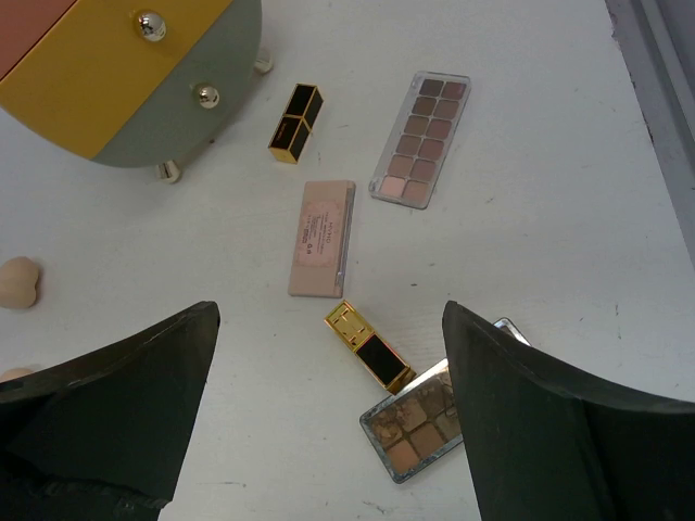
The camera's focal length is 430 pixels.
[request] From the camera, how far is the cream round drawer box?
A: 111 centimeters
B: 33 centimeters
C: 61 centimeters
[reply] B
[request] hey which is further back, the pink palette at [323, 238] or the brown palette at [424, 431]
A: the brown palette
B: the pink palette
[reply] B
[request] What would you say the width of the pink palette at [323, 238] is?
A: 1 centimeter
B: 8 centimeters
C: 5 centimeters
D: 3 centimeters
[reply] C
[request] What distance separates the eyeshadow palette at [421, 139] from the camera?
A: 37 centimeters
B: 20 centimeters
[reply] A
